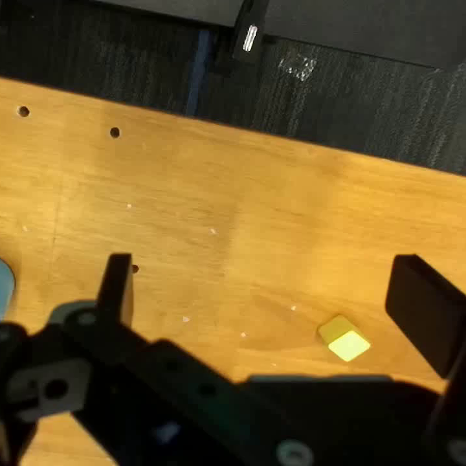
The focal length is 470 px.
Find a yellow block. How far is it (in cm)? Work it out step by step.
Position in the image: (345, 340)
Endpoints: (328, 322), (357, 355)
Span in pixels = sqrt((357 - 328)^2 + (355 - 322)^2) = 44 px
True span ≈ 4.2 cm
Distance = focal length * true span / span in pixels = 470 * 4.2 / 44 = 44.9 cm
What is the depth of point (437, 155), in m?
1.231
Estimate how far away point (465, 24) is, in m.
0.413
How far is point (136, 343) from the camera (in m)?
0.100
